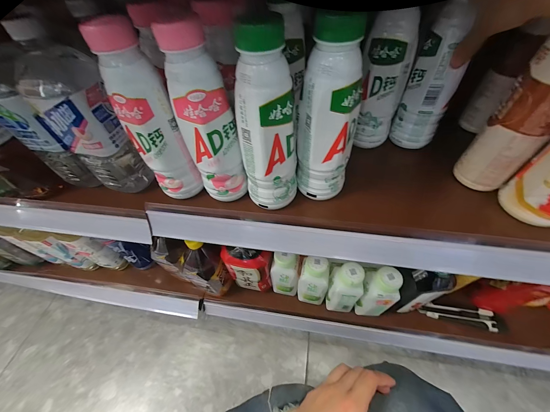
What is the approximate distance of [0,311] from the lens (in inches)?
31.78

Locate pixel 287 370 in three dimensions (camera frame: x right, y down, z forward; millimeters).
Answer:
(33, 420, 591)

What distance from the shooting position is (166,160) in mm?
275

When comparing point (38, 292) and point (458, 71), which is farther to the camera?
point (38, 292)

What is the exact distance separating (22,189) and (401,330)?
78.9cm

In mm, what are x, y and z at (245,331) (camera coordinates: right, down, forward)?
(-86, 371, 683)

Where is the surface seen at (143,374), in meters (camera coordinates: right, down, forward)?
(-0.354, 0.455, 0.623)

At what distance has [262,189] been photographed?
0.920 feet

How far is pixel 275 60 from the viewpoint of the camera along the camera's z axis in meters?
0.191

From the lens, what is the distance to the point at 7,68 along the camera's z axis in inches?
10.34

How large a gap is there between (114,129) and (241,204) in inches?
7.72

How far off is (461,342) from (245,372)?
0.502 m

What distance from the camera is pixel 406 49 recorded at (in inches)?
10.45

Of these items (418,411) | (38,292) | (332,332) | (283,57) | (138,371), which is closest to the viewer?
(283,57)

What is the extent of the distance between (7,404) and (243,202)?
0.899 metres

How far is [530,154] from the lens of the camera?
25.6cm

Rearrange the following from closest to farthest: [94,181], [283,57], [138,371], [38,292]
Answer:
1. [283,57]
2. [94,181]
3. [138,371]
4. [38,292]

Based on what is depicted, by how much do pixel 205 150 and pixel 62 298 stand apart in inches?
37.21

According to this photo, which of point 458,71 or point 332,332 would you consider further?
point 332,332

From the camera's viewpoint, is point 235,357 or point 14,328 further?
point 14,328

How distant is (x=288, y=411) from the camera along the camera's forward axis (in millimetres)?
266

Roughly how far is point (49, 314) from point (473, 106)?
1250 millimetres

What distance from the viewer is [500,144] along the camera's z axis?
0.261 metres
